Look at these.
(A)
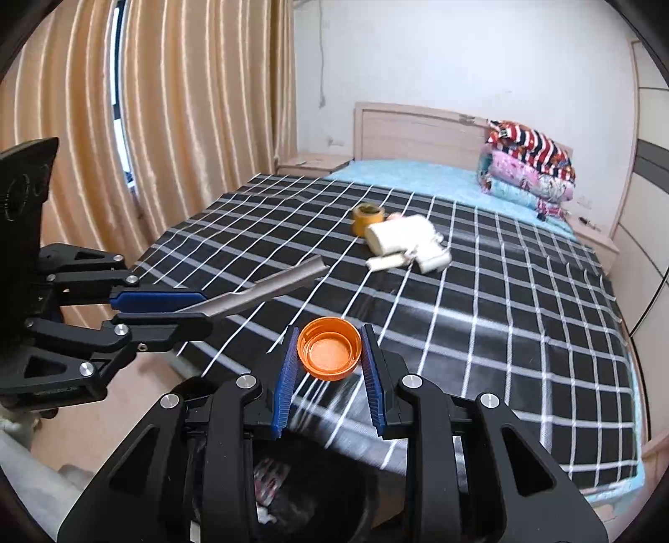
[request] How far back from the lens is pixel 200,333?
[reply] about 11.7 cm
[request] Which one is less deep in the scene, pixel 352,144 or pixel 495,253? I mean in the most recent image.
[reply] pixel 495,253
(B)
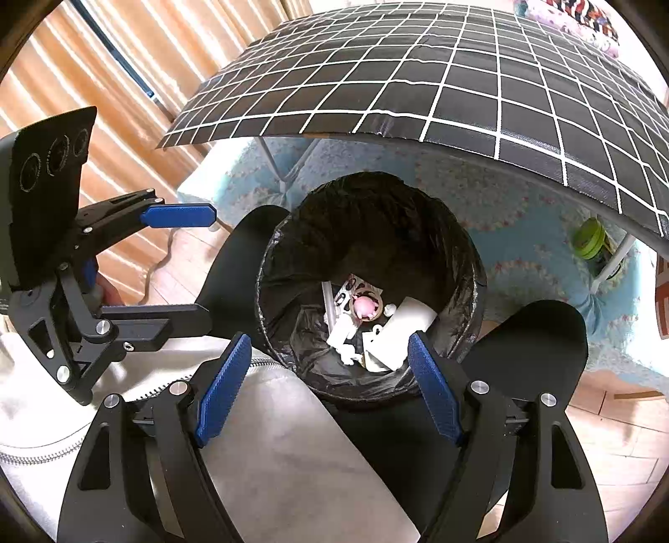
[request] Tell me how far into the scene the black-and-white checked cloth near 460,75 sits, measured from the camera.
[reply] about 15.1 cm
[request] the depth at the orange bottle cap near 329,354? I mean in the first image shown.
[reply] about 11.6 cm
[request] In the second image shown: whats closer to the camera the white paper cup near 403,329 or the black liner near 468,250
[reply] the black liner
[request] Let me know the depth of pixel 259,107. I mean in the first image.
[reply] about 156.1 cm
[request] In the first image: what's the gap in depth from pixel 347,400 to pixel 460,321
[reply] about 5.7 cm
